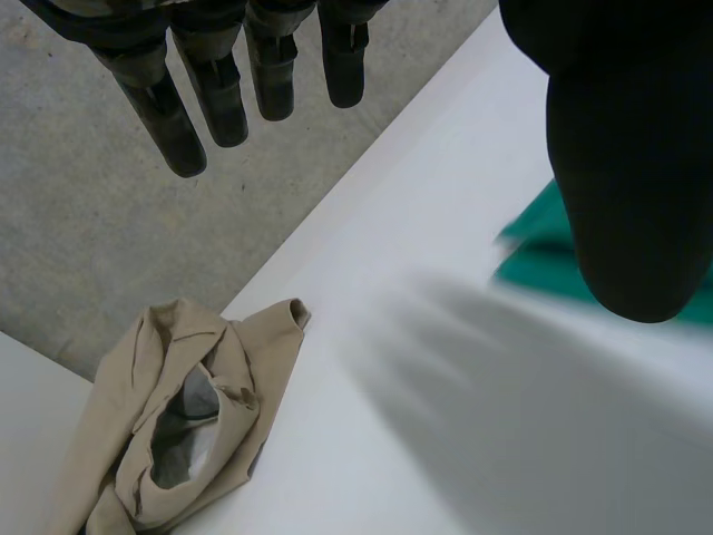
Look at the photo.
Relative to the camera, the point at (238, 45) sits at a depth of 60 cm.
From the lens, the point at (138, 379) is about 41 cm away.
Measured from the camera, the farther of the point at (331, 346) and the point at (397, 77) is the point at (397, 77).
